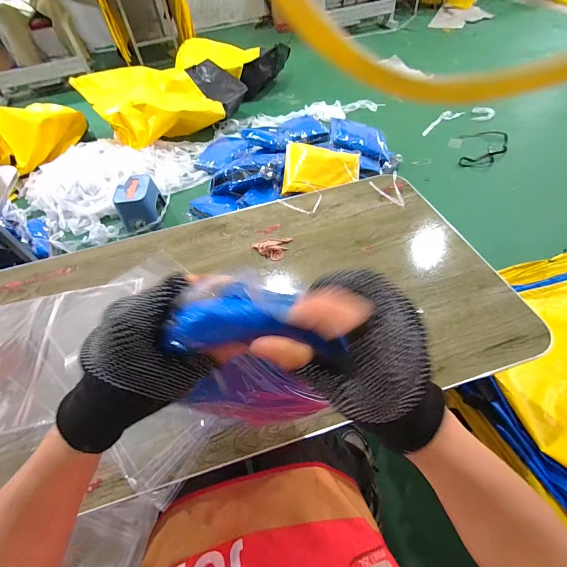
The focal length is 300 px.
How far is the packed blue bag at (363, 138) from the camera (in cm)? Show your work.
Opposite edges: (329, 132), (390, 153)
True span ≈ 34.2 cm
Apparent span = √((390 - 329)² + (153 - 132)²) = 65 px
Depth = focal length × true span / apparent span = 300 × 34.2 / 65 = 157.8 cm
